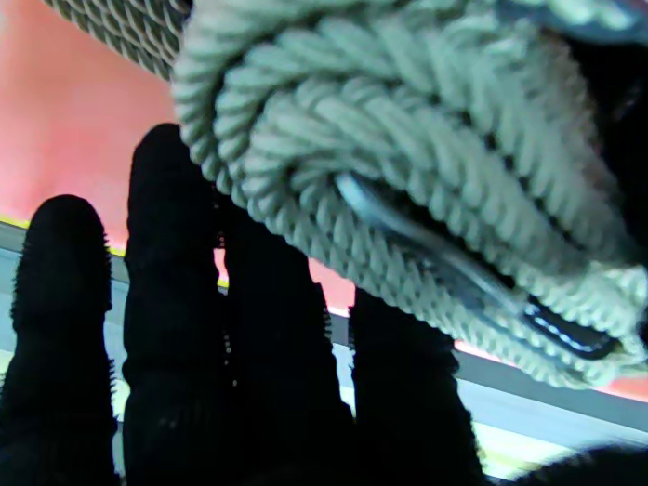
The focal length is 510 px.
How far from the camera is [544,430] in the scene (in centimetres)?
47.5

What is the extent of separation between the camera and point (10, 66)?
0.402 feet

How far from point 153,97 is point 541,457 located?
1.514 ft

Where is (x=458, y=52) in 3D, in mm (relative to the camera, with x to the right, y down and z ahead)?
(15, -22, 58)

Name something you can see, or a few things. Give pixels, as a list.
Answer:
- grey belt roll [408, 190]

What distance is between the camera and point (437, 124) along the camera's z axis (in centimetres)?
6.4

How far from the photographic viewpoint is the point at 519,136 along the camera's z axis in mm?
66

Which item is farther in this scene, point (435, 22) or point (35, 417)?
point (35, 417)

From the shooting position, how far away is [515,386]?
47.8cm

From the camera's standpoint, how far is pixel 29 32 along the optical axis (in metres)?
0.12

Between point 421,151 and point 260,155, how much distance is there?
0.89 inches

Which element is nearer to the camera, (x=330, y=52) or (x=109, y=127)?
(x=330, y=52)

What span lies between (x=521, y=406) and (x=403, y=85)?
0.47 m

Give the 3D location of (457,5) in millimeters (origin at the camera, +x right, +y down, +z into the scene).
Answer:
(14, -26, 55)

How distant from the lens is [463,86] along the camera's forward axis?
0.06 meters

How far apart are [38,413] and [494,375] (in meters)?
0.44

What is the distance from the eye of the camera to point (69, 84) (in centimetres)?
13.0
